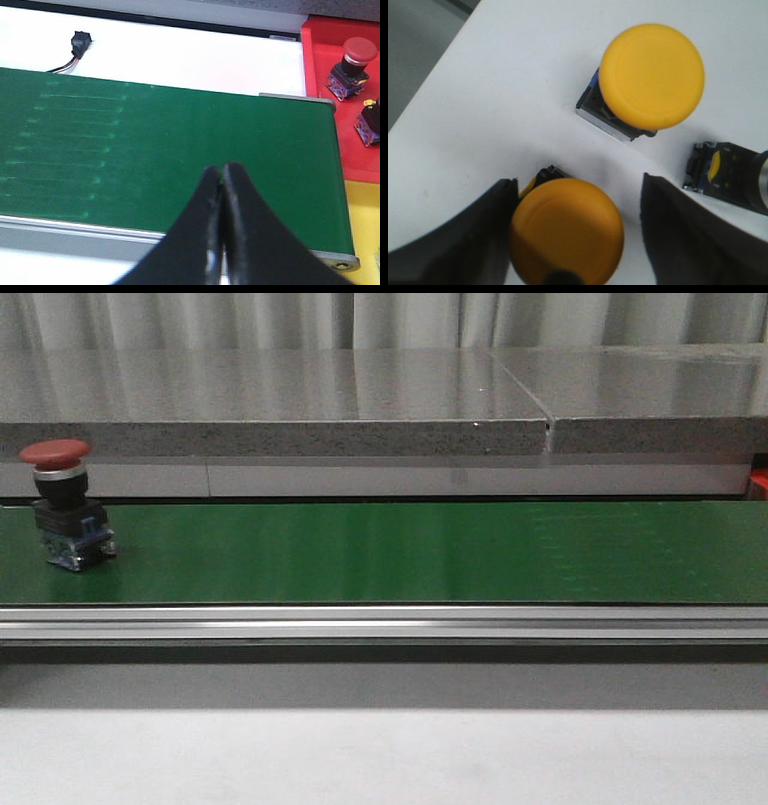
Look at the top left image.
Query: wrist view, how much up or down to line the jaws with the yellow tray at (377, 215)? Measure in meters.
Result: Down: 0.179 m.
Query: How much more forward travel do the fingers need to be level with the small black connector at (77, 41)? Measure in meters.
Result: Roughly 0.400 m.
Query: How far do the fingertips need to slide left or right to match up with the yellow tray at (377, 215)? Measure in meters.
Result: Right: 0.155 m.
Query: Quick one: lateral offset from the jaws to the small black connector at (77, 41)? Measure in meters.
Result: Left: 0.190 m.
